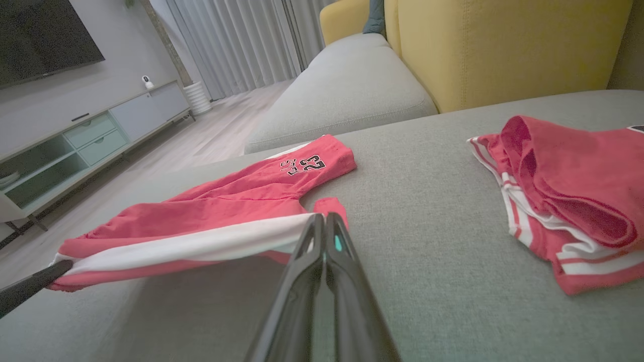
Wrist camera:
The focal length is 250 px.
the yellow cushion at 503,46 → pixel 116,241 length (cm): 66
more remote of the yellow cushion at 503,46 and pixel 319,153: yellow cushion at 503,46
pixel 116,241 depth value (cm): 22
